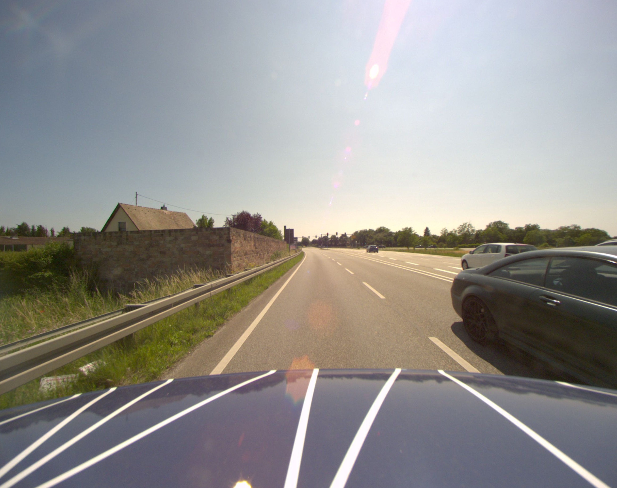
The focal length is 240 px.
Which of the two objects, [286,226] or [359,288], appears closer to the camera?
[359,288]

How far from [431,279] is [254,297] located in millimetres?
7636

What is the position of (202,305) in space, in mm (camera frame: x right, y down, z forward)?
(-2242, 1304, 5196)

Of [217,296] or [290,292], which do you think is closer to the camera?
[217,296]

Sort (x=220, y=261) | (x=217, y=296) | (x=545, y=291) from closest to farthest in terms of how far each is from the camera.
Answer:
(x=545, y=291), (x=217, y=296), (x=220, y=261)

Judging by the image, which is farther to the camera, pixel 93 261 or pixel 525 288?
pixel 93 261

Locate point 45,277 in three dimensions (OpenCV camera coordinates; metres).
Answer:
(-11.42, 1.48, 10.91)

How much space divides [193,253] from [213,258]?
104cm

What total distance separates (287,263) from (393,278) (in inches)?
385

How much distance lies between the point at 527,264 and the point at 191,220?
145 ft

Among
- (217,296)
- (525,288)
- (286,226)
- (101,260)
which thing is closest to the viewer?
(525,288)

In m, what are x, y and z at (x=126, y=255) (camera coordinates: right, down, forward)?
(-8.33, 0.54, 11.43)

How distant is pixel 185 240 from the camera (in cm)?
1033

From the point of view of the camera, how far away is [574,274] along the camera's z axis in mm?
2796

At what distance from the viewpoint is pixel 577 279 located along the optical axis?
9.36 feet

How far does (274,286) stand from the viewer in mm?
10343

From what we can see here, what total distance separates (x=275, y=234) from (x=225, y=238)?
75.2ft

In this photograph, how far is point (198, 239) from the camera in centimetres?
1012

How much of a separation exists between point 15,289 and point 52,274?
3.02m

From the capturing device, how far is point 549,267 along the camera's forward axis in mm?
3073

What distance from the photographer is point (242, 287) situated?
27.2ft

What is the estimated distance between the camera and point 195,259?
402 inches

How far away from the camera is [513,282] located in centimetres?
294
